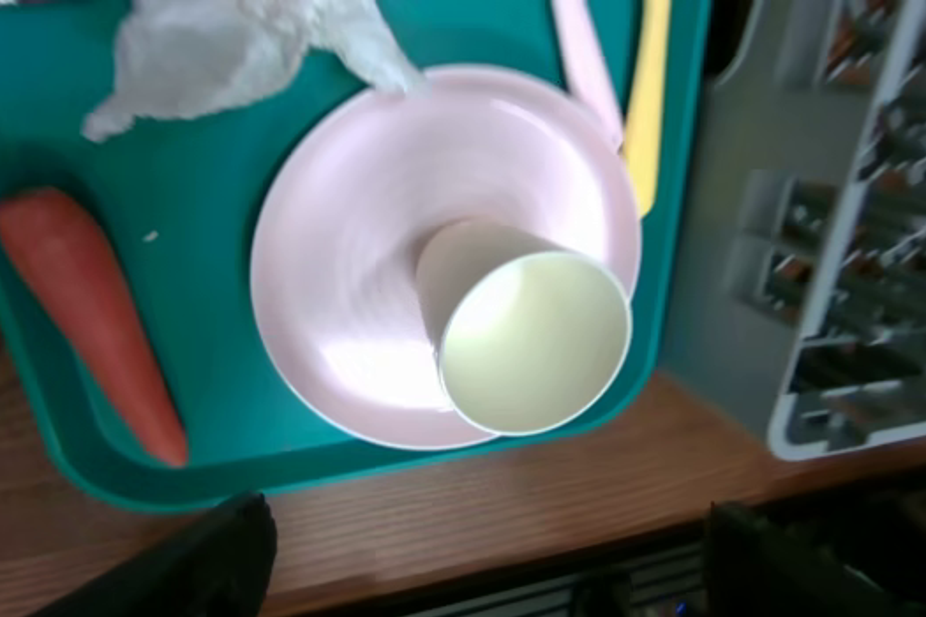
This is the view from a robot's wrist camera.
Operator: As the wrist camera sees it, which direction, right or left, brings the gripper toward contact with the carrot?
Robot: left
Operator: From the camera's view, to sweep the carrot away from the gripper, do you sweep to the right?
Robot: no
Operator: Someone directly behind the camera, looking where it looks, wants to face the teal tray at 173,182. Should they turn left or right?
Robot: left
